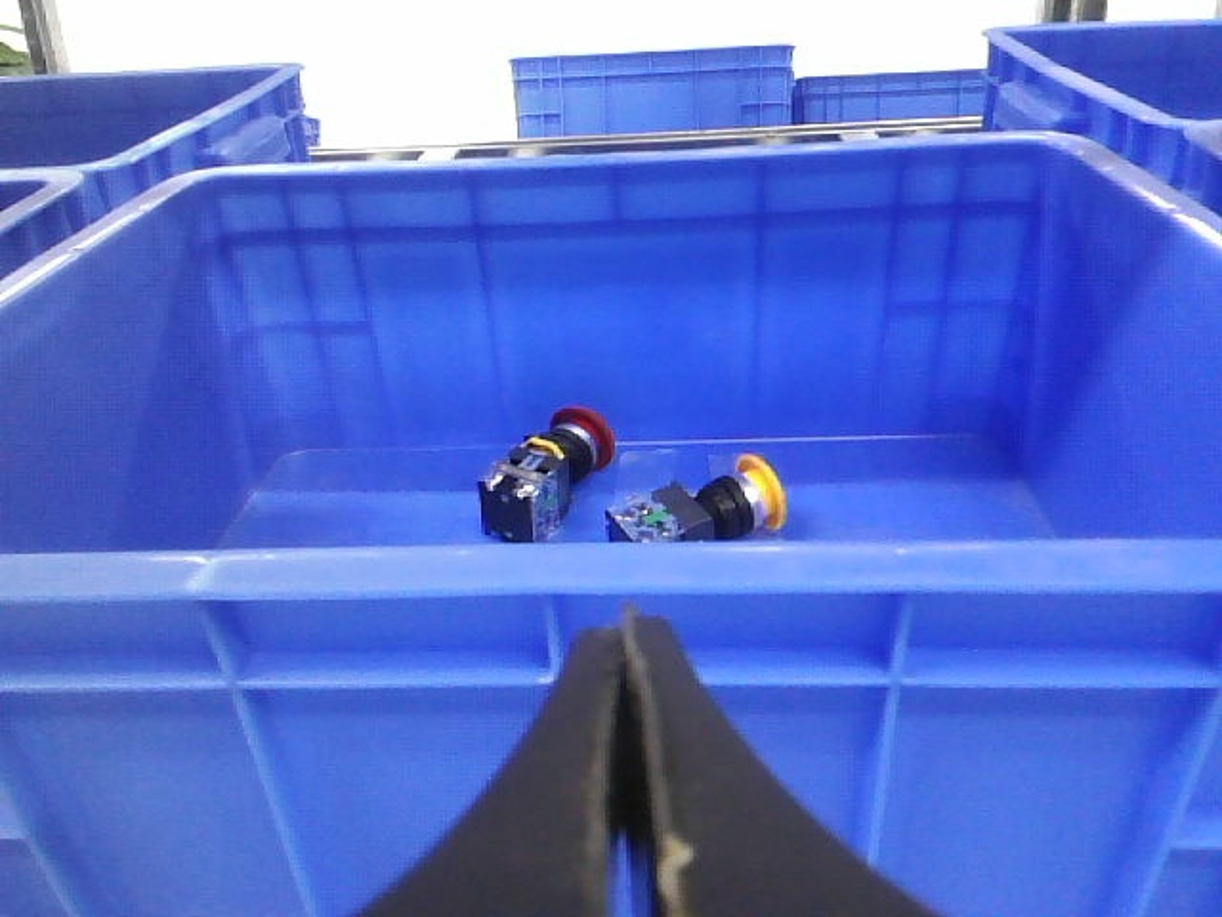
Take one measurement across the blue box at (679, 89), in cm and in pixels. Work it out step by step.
Real span ≈ 41.7 cm
Edges: (515, 98), (790, 84)
Span in the image = √((790 − 515)² + (98 − 84)²) = 275 px
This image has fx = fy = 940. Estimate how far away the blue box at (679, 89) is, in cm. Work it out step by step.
Depth = focal length × real span ÷ span in the image = 940 × 41.7 ÷ 275 = 142.5 cm
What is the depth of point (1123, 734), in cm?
20.1
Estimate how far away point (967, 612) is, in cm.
18.4
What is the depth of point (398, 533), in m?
0.468
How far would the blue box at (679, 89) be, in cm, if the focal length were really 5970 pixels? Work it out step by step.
Depth = focal length × real span ÷ span in the image = 5970 × 41.7 ÷ 275 = 905.3 cm
